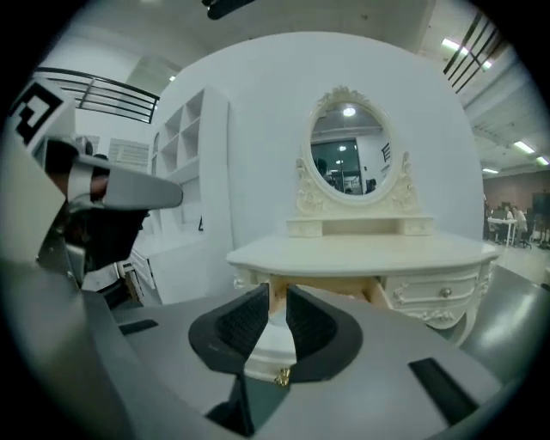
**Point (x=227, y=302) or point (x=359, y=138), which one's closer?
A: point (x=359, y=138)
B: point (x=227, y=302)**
B

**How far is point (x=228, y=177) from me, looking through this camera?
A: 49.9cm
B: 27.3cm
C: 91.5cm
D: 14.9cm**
C

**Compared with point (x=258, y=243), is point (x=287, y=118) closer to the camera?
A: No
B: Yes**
A

